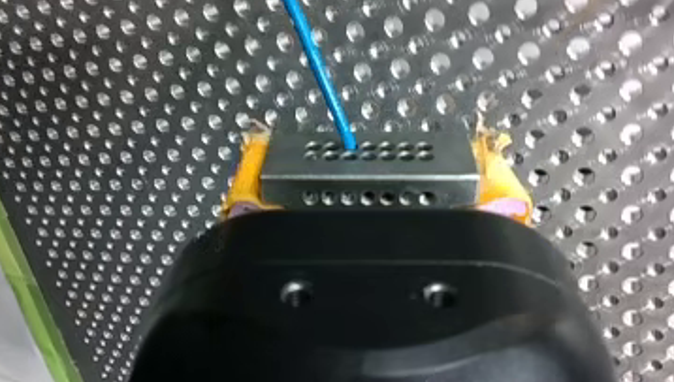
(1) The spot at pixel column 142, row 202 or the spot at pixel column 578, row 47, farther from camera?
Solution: the spot at pixel column 142, row 202
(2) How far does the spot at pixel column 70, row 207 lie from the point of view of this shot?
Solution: 43.1 centimeters
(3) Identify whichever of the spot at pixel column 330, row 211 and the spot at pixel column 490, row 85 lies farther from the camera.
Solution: the spot at pixel column 490, row 85
